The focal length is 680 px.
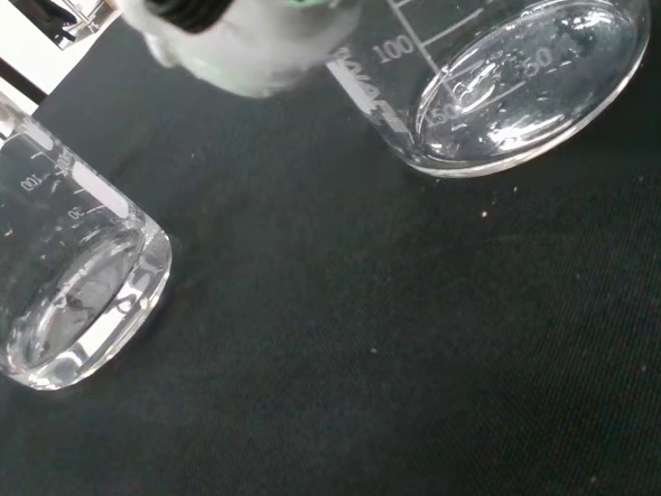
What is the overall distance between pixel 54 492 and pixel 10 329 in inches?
1.90

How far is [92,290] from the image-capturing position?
0.200 m

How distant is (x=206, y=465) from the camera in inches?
5.81

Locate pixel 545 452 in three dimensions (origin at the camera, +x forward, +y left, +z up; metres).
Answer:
(0.104, -0.032, -0.031)

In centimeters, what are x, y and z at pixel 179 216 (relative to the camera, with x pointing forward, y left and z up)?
(24.2, 5.3, 1.1)

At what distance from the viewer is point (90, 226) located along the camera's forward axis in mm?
201

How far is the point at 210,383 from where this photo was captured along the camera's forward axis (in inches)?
6.55

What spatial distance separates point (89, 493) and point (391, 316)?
8.7 centimetres

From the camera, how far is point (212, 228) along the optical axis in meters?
0.220

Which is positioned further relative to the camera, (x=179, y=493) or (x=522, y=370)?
(x=179, y=493)

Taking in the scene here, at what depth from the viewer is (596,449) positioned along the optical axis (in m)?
0.100

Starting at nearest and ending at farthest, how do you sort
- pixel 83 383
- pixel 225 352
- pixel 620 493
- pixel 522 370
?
pixel 620 493, pixel 522 370, pixel 225 352, pixel 83 383

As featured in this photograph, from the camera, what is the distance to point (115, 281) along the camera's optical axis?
0.663 feet

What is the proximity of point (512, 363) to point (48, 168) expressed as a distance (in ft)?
0.458

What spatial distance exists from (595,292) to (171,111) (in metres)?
0.253

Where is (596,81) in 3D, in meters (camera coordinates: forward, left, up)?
(0.138, -0.053, 0.033)

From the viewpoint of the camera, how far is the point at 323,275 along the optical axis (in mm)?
167

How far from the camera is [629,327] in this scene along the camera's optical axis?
109 mm

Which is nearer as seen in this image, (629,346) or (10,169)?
(629,346)

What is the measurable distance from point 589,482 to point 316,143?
0.465 ft

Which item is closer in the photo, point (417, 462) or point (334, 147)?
point (417, 462)

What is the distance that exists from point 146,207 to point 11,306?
8.1cm

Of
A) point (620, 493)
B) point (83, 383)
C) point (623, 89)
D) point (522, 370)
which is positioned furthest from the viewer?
point (83, 383)
